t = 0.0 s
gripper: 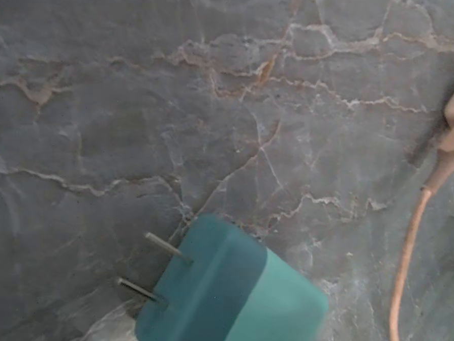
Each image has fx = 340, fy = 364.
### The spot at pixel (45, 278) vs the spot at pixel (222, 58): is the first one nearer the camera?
yes

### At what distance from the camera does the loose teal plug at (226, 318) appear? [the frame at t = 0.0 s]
3.5 inches

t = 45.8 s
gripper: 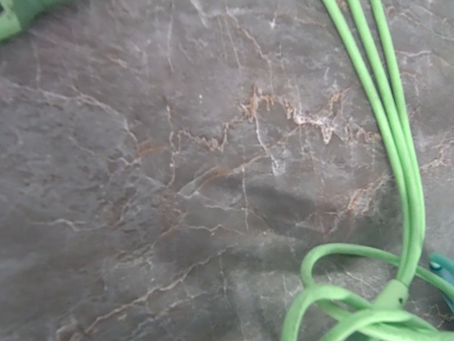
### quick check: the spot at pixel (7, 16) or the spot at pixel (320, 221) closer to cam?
the spot at pixel (7, 16)

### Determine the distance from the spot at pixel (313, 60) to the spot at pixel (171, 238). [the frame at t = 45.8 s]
3.1 inches

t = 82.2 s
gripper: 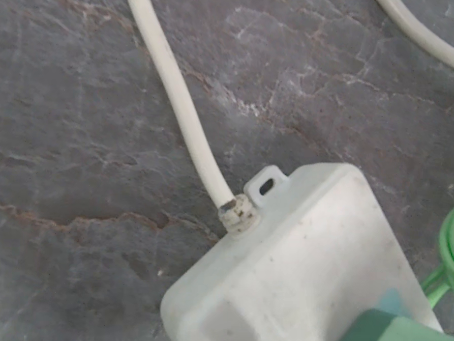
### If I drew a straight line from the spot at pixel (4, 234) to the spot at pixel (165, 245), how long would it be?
1.9 inches

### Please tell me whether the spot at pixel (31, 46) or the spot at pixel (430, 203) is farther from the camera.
the spot at pixel (430, 203)

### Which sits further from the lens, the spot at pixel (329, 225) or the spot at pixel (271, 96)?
the spot at pixel (271, 96)

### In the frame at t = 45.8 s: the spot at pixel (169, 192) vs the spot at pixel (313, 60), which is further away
the spot at pixel (313, 60)

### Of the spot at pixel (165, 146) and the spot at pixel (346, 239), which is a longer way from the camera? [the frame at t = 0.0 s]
the spot at pixel (346, 239)

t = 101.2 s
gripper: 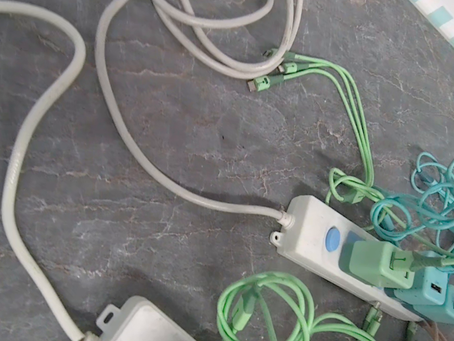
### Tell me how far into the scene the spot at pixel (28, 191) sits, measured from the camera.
8.7 inches

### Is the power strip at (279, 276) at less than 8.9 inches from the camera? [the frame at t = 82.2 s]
yes

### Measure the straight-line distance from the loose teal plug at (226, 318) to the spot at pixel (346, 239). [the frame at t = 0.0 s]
2.8 inches

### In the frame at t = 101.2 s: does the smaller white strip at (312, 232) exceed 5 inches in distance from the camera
yes

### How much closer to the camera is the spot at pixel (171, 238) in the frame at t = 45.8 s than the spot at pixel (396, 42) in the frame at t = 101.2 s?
13.5 inches

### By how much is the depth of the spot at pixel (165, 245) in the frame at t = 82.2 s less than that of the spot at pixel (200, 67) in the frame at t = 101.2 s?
7.1 inches

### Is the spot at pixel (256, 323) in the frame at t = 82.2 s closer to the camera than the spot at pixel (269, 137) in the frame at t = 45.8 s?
yes

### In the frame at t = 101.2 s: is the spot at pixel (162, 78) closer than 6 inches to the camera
no

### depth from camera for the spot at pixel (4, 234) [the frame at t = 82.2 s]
3.9 inches

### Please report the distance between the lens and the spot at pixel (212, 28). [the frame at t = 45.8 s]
4.4 inches

